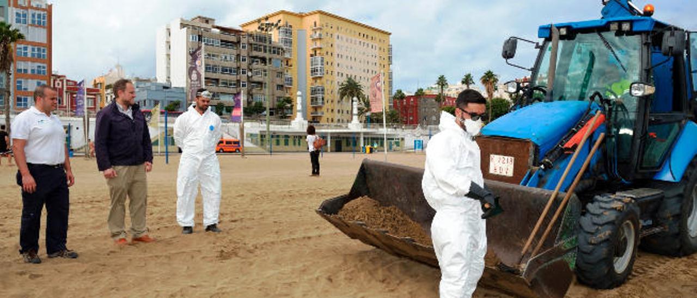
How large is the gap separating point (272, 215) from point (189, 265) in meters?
3.39

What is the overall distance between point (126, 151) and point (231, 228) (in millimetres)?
1927

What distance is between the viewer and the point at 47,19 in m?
71.9

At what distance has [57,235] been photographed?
18.9ft

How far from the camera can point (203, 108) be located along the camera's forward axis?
7.35 meters

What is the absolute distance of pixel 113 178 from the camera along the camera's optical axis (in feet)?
20.7

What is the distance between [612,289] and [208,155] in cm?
513

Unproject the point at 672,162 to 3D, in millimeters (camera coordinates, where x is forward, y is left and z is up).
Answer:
(6000, -3752, -161)

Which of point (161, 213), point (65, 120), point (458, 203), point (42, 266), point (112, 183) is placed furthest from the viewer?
point (65, 120)

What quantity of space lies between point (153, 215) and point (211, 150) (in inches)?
95.6

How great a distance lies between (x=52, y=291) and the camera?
15.0ft

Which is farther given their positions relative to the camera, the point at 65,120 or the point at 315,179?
the point at 65,120

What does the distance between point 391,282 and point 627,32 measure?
156 inches

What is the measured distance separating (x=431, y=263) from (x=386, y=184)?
1.37 metres

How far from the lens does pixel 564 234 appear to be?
4.20 metres

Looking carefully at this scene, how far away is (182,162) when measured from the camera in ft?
23.1

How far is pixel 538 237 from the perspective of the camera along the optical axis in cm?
421

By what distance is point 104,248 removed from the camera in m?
6.24

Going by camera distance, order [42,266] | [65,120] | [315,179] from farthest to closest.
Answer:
[65,120] > [315,179] > [42,266]

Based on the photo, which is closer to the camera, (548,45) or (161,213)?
(548,45)

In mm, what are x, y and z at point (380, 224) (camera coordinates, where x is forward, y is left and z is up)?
(5402, -332, -791)

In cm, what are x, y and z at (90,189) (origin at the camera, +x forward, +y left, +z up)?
(1299, 646, -102)

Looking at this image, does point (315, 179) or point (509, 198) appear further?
point (315, 179)
